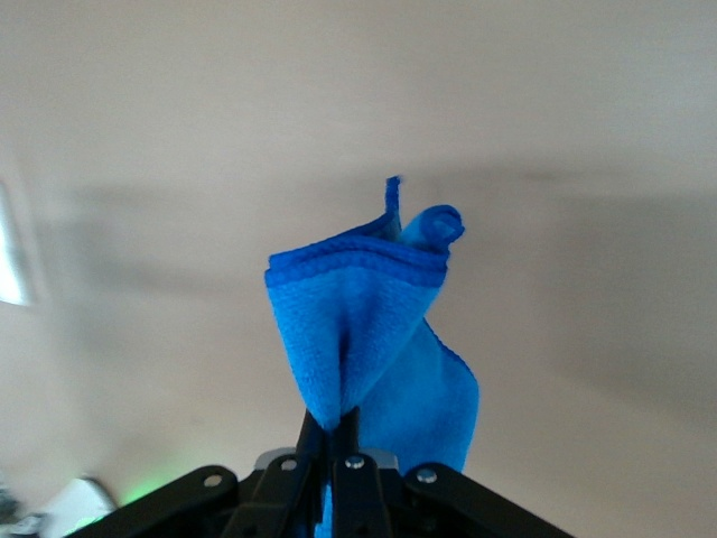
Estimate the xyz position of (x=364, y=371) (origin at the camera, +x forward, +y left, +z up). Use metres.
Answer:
(0.148, -0.001, -0.034)

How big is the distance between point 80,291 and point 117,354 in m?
0.121

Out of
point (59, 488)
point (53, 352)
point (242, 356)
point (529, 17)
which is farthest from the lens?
point (59, 488)

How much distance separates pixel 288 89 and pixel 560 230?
27.2cm

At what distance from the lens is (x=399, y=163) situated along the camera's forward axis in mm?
371

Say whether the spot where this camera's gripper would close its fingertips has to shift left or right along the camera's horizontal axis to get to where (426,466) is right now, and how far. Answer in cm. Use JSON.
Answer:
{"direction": "right", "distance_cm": 2.8}

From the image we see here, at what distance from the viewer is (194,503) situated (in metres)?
0.100

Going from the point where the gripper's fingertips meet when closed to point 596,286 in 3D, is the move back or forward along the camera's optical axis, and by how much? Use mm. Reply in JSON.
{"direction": "forward", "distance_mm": 156}

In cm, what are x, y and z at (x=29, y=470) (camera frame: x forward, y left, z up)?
(108.5, 83.6, -50.3)

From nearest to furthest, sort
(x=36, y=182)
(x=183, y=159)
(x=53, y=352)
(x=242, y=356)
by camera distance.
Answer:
1. (x=183, y=159)
2. (x=242, y=356)
3. (x=36, y=182)
4. (x=53, y=352)

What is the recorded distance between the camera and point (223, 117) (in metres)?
0.454

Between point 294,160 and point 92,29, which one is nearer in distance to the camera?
point 294,160

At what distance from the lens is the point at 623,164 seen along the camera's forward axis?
290mm

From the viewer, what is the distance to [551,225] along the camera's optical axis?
32.4cm

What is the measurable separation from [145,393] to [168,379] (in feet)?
0.277

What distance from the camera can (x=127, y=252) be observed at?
0.609 metres

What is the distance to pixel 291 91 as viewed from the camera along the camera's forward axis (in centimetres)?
40.4

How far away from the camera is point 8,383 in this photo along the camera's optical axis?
990mm

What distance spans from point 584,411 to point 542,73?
10.34 inches

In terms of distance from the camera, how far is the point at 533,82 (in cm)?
30.4

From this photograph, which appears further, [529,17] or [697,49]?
[529,17]

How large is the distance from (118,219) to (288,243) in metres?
0.301

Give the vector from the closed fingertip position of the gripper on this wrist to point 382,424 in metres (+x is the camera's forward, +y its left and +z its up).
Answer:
(0.003, -0.019, 0.001)

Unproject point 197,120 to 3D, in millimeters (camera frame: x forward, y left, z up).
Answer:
(474, 180, 165)

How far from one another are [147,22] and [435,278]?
501mm

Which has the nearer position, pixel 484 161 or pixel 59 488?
pixel 484 161

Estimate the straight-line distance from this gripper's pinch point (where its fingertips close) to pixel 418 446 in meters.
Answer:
0.037
